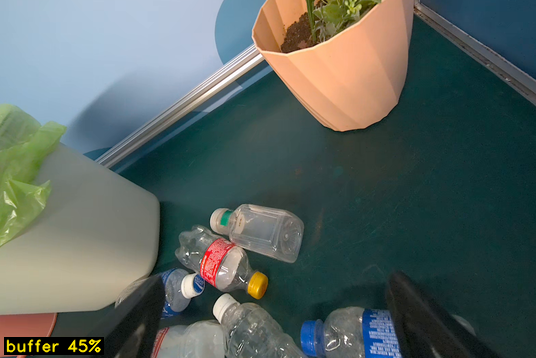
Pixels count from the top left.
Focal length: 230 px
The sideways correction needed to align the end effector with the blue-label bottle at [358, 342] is 84 millimetres right.
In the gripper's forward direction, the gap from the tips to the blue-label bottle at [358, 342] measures 53 millimetres.
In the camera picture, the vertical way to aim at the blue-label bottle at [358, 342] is down.
